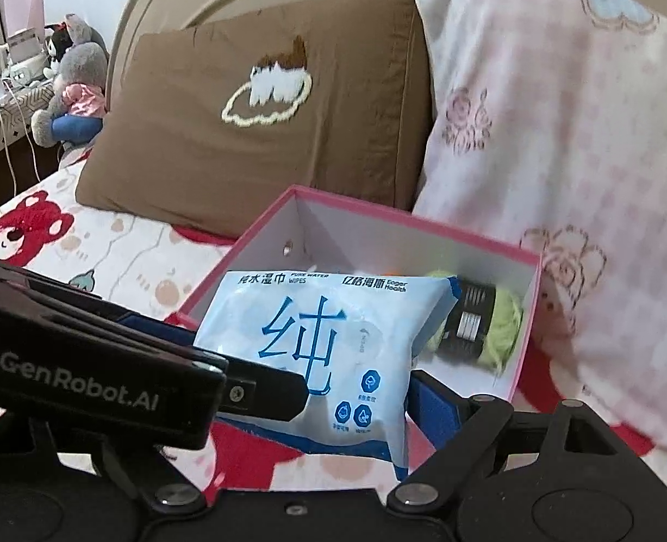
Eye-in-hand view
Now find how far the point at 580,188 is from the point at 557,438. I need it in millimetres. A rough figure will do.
323
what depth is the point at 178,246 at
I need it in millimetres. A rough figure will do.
556
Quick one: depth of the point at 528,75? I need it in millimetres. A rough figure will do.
302
